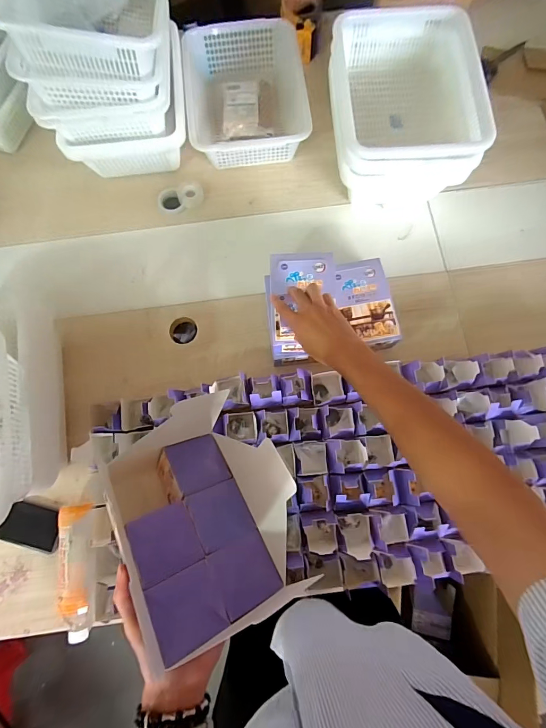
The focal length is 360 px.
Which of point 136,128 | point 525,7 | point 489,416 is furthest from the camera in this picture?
point 525,7

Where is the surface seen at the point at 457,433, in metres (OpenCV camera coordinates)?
(0.171, 0.064, 0.333)

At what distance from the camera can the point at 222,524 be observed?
1.202 feet

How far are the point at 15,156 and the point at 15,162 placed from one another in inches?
0.71

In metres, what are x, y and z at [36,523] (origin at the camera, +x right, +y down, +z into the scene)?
(-0.483, 0.326, 0.734)

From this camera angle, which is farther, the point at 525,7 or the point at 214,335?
the point at 525,7

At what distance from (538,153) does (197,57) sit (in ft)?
2.88

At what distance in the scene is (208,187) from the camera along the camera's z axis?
2.797 ft

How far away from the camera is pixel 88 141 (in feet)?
2.51

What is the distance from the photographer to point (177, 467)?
1.269 feet

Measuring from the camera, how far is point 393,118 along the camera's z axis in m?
0.80

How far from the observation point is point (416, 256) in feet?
2.69

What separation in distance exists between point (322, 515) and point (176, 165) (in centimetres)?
83.0

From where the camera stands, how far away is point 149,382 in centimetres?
75.7

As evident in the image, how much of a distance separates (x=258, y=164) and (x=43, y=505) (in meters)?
0.86

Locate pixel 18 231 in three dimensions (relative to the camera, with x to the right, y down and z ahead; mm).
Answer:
(-603, -314, 849)

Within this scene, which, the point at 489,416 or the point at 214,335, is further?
the point at 214,335

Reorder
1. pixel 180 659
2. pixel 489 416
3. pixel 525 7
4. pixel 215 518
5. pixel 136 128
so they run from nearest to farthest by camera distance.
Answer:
pixel 180 659 → pixel 215 518 → pixel 489 416 → pixel 136 128 → pixel 525 7

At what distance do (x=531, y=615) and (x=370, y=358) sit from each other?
26.3 centimetres

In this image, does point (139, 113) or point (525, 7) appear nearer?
point (139, 113)

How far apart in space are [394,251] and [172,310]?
52.6cm

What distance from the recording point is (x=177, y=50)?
81.5cm

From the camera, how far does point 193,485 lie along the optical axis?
38.0cm
